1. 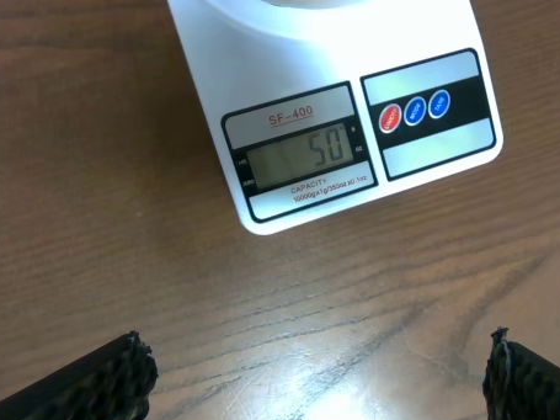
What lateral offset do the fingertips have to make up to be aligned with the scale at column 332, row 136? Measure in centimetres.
Roughly 0.5 cm right for the scale at column 332, row 136.

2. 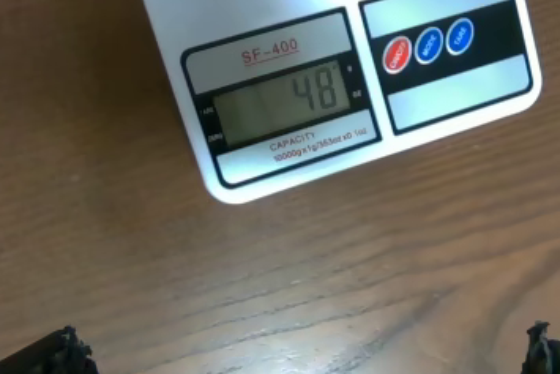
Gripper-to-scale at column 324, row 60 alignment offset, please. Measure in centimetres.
Move 0.5 cm right and 2.8 cm up.

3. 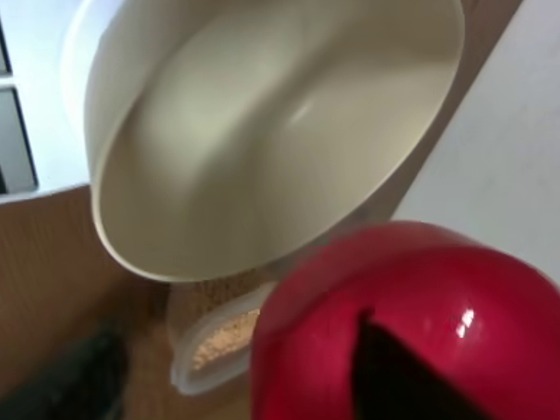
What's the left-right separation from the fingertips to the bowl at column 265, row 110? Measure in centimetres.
Probably 1.5 cm right.

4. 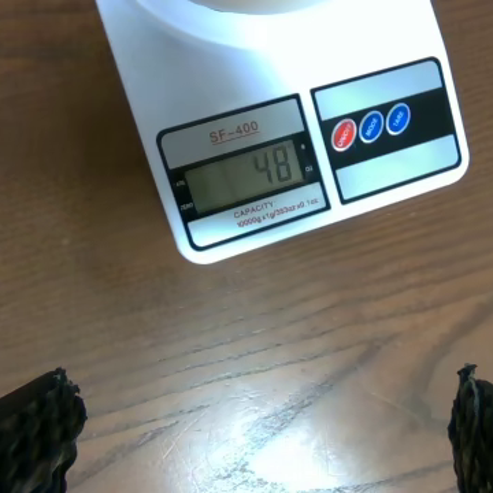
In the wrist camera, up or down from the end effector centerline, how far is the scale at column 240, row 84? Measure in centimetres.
I'd say 5.0 cm up.

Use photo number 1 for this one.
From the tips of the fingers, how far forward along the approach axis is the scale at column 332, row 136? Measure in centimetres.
13.1 cm more.

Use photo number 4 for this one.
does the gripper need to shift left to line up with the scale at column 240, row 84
Yep

